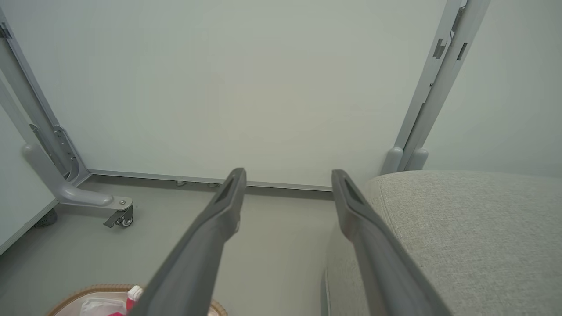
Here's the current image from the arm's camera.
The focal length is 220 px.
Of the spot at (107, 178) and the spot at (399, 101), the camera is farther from the spot at (107, 178).
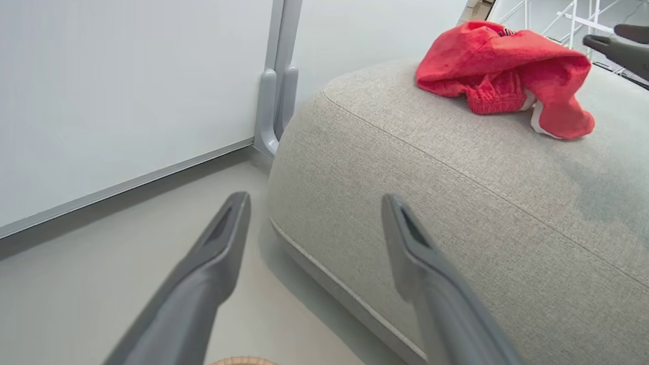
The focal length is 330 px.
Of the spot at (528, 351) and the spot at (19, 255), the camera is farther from the spot at (19, 255).
